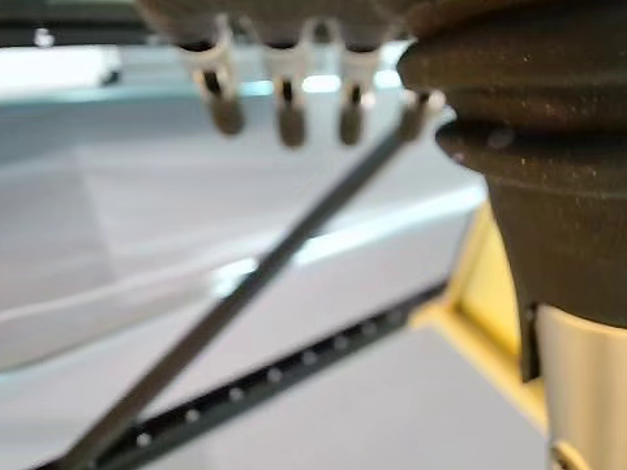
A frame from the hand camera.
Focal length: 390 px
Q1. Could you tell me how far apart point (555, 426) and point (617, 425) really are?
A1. 19 millimeters

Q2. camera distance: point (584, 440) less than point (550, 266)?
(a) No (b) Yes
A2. (a) No

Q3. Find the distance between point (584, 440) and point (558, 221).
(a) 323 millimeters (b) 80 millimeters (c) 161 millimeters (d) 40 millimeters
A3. (b) 80 millimeters

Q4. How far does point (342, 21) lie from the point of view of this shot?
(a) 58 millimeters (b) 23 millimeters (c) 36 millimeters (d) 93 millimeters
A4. (d) 93 millimeters

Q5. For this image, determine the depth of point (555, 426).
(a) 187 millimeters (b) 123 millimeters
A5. (b) 123 millimeters

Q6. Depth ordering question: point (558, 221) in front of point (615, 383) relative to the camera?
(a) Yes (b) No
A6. (a) Yes

